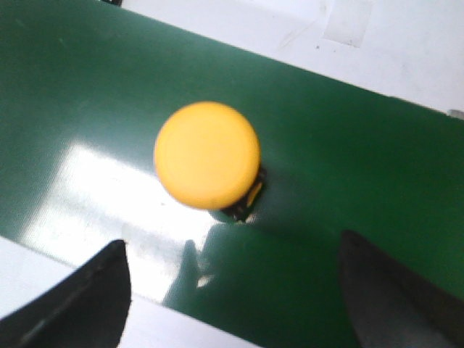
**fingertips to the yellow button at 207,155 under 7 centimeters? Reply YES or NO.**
YES.

